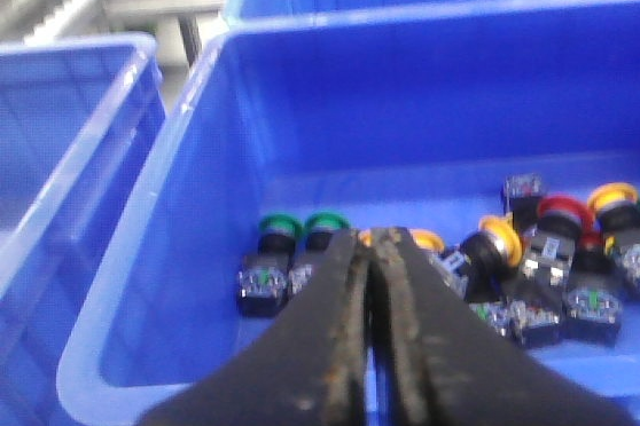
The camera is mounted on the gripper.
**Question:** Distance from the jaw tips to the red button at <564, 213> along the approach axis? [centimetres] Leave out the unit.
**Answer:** 25.7

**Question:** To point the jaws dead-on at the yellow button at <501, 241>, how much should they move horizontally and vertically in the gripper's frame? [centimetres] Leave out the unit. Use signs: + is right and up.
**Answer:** [9.5, -12.7]

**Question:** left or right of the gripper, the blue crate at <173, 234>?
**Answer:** left

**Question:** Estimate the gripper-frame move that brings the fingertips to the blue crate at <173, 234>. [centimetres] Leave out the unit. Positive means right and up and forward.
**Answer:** [-10.2, -8.3, 17.4]

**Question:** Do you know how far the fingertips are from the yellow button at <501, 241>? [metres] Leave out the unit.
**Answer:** 0.286

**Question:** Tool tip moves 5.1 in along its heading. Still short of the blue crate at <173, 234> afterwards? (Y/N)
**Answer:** Y

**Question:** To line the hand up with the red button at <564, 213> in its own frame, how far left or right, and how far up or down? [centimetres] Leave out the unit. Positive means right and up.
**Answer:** [14.3, -11.6]

